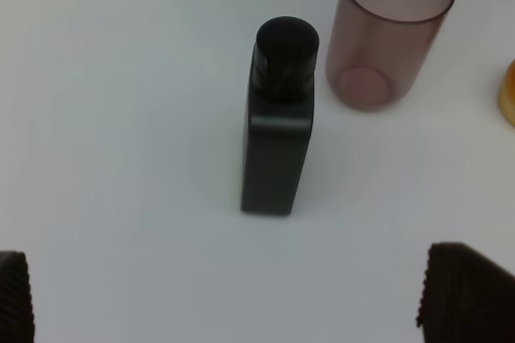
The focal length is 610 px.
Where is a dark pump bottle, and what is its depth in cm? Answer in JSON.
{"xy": [282, 71], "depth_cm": 29.7}
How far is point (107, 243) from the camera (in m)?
0.372
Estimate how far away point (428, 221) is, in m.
0.383
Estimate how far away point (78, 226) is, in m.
0.378
